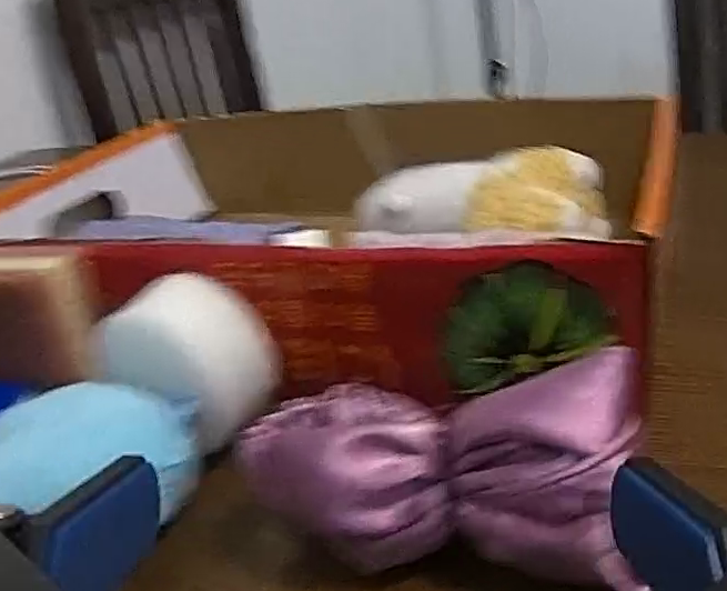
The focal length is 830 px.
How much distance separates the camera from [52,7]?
96.7 centimetres

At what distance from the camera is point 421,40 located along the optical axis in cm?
197.5

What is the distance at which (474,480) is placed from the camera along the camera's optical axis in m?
0.21

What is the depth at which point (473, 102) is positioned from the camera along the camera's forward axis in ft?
1.51

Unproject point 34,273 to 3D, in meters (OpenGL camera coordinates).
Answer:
(-0.121, 0.007, -0.288)

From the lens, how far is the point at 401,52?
1.88 m

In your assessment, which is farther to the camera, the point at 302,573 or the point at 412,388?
the point at 412,388

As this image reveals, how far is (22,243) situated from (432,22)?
180.5cm

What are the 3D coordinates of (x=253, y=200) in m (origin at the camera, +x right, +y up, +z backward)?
(-0.073, 0.063, -0.542)

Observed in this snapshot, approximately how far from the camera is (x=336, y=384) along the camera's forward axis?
289 mm

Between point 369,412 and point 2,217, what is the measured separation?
27.3 centimetres

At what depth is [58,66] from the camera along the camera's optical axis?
3.257ft

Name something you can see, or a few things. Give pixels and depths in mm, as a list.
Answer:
- purple satin bow (454, 472): 211 mm

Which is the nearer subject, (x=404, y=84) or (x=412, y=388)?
(x=412, y=388)

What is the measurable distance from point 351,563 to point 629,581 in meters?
0.07

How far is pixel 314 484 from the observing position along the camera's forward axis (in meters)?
0.21

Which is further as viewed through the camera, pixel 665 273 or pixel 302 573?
pixel 665 273

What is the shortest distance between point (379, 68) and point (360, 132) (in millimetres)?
1352
